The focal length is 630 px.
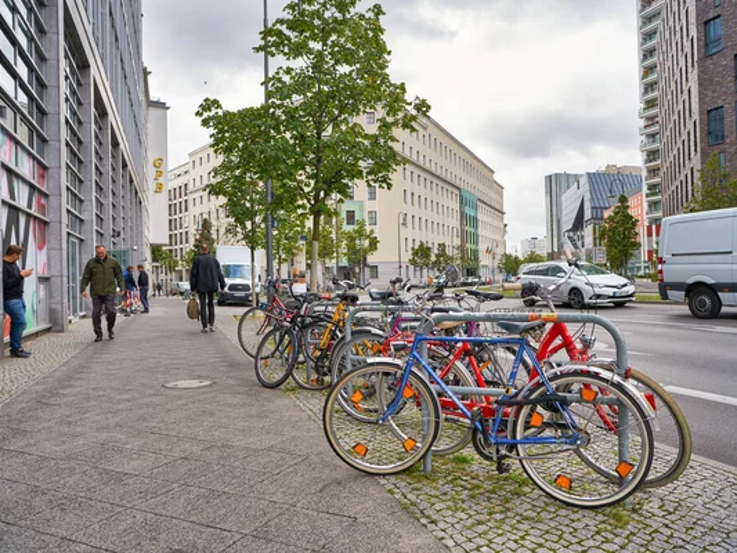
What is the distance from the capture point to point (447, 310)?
5193 millimetres

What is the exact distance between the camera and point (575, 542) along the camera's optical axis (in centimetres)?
284

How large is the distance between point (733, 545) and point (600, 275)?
1801cm

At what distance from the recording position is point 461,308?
5.37 metres

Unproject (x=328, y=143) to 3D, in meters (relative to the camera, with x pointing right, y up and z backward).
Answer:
(-0.75, 2.49, -11.84)

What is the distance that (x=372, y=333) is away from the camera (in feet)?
18.6

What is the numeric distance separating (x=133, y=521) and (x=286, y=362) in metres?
3.77

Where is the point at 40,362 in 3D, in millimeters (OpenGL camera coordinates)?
(-4720, -1245, -9212)

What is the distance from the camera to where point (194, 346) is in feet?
37.4

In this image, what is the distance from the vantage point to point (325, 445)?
448cm

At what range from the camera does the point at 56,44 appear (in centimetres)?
1431

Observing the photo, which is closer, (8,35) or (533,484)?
(533,484)

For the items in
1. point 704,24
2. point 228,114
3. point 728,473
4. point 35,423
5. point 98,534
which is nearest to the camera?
point 98,534

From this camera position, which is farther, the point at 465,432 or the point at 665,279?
the point at 665,279

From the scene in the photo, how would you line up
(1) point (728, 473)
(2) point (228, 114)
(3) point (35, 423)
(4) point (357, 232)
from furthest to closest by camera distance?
1. (4) point (357, 232)
2. (2) point (228, 114)
3. (3) point (35, 423)
4. (1) point (728, 473)

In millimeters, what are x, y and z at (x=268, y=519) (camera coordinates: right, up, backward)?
(-495, -1207, -3161)

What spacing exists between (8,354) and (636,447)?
9917 millimetres

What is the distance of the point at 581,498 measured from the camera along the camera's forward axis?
3.26m

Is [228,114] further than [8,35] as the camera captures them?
Yes

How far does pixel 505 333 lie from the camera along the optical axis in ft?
12.7

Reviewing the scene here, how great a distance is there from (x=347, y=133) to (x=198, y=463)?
8.94m

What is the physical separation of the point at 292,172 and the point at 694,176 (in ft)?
117

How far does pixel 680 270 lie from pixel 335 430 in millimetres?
13561
